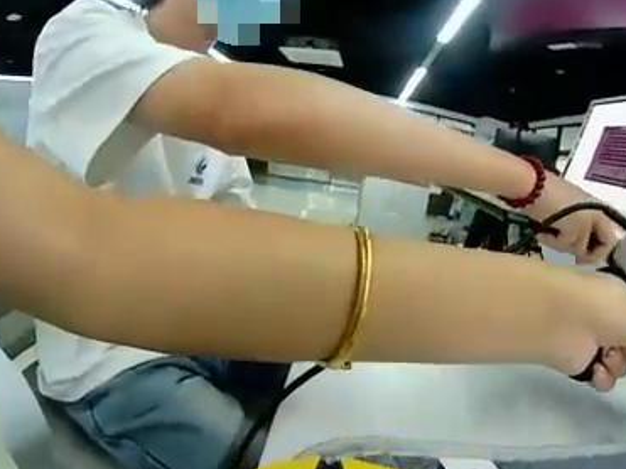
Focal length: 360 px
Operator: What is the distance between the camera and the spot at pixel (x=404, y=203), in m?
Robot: 3.716 m, roughly.
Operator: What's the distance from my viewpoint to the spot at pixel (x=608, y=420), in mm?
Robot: It's 164 mm away.
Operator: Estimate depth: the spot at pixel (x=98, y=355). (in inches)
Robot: 13.0 in.
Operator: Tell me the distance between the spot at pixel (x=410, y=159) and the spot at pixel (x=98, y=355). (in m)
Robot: It comes to 0.373 m.
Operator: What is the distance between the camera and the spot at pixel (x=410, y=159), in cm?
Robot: Looks like 25.7 cm.
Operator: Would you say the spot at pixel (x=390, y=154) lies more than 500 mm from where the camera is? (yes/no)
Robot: no
